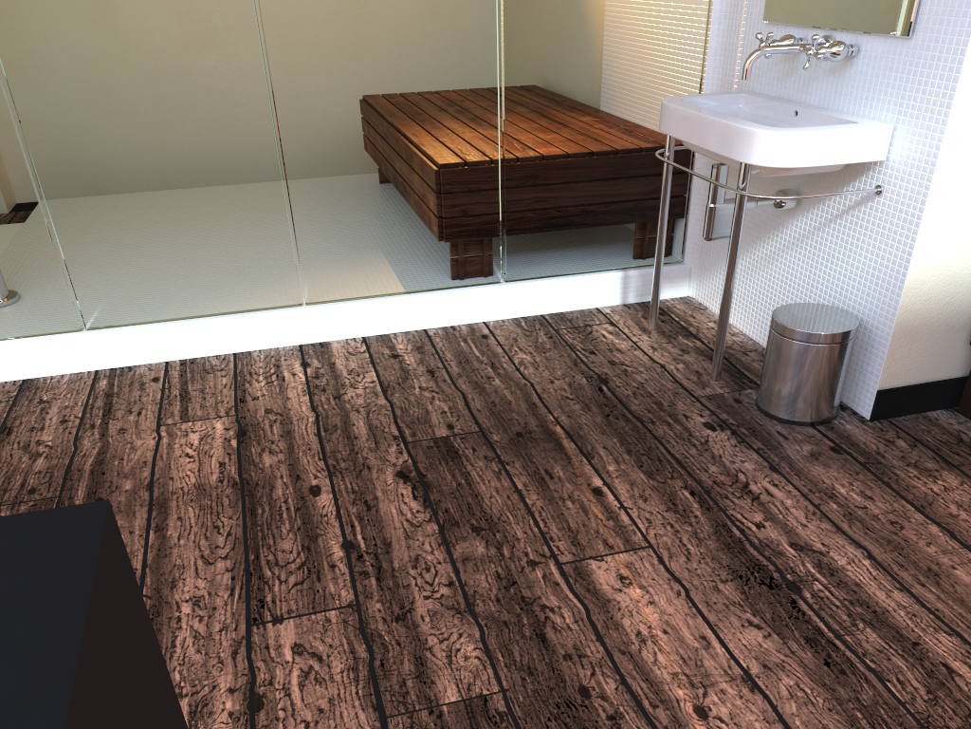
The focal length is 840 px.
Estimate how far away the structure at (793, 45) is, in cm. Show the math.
Edge pixels: (743, 66), (857, 46)
Actual size ≈ 29.8 cm
Size in the image = √((857 − 743)² + (66 − 46)²) = 116 px
Depth = focal length × actual size ÷ size in the image = 840 × 29.8 ÷ 116 = 215.8 cm
